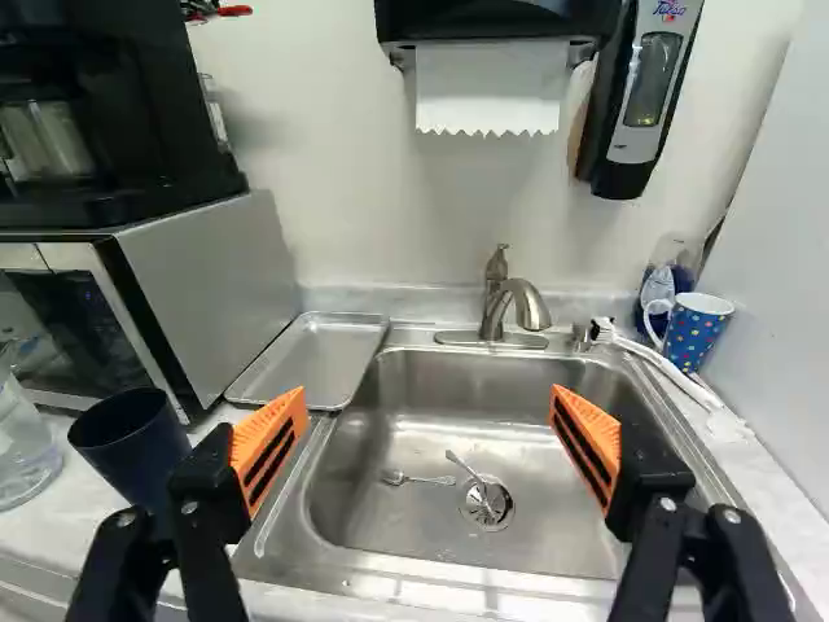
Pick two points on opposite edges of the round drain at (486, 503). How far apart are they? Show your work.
Real span ~ 9.3 cm
Opposite edges: (474, 523), (499, 483)
Apparent span = sqrt((499 - 474)**2 + (523 - 483)**2) = 47 px
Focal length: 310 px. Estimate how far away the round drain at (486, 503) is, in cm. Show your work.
Depth = focal length * real span / apparent span = 310 * 9.3 / 47 = 61.3 cm
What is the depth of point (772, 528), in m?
0.36
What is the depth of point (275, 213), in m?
0.66
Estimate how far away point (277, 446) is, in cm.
14.7
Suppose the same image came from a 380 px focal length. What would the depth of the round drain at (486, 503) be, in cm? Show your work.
Depth = focal length * real span / apparent span = 380 * 9.3 / 47 = 75.2 cm
